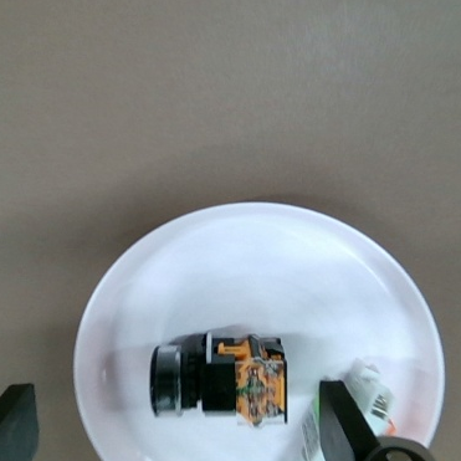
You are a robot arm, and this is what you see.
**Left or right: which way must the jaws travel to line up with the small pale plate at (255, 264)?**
right

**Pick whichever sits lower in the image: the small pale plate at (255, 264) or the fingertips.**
the fingertips

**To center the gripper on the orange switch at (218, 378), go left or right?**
right

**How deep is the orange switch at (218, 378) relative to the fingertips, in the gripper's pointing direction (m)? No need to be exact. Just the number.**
0.07

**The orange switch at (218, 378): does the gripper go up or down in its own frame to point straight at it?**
down

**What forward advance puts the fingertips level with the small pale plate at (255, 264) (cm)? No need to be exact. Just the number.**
8

